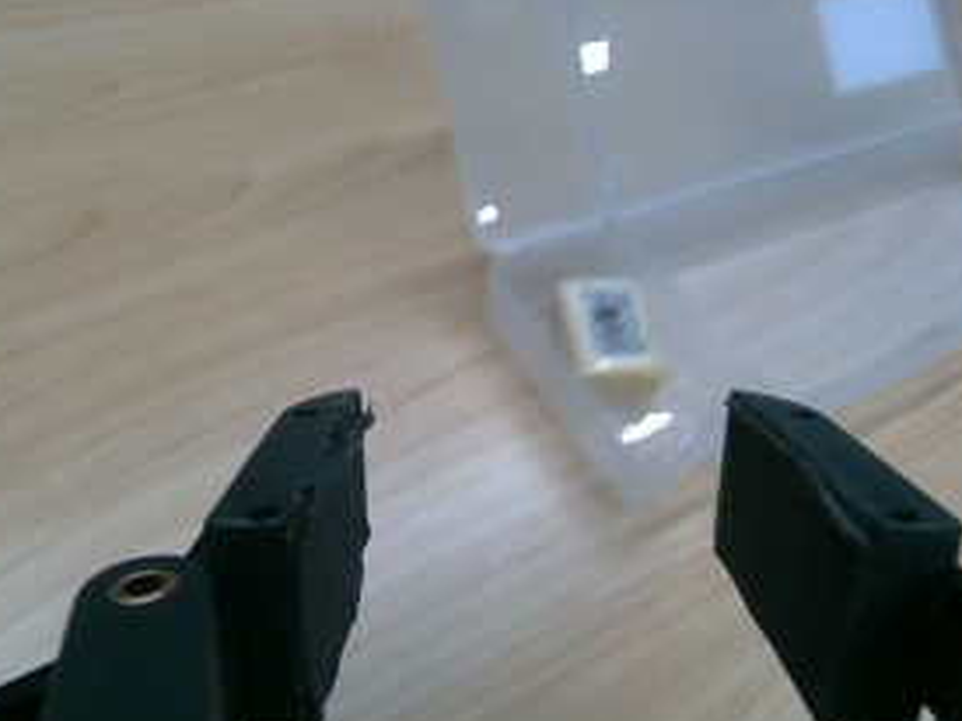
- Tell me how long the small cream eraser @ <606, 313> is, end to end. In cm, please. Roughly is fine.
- 3 cm
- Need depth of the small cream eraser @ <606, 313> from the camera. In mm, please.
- 200 mm
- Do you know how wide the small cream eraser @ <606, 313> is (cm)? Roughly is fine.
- 2 cm
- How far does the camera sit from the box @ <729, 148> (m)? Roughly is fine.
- 0.23 m
